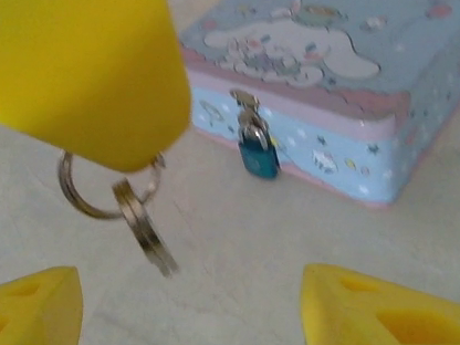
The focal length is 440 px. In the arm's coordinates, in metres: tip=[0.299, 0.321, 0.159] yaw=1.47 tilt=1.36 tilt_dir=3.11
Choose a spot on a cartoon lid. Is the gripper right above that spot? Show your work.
Cartoon lid: at (332, 44)
Spot straight below the gripper: (189, 288)
Offset right in the image ≈ 0.069 m
Offset up in the image ≈ 0.181 m
Image right, in the arm's axes = (cos(yaw), sin(yaw)) = (cos(1.47), sin(1.47)) = (0.101, 0.995)
Image up, in the arm's axes = (-sin(yaw), cos(yaw)) = (-0.995, 0.101)
Move = offset right × image right + offset up × image up = 0.069 × (0.101, 0.995) + 0.181 × (-0.995, 0.101) = (-0.173, 0.087) m
New position = tip + move = (0.299, 0.321) + (-0.173, 0.087) = (0.126, 0.408) m
Length of the move = √((-0.173)² + 0.087²) = 0.194 m
Lined up (within 0.02 m)? 0.194 ≥ 0.02, so no
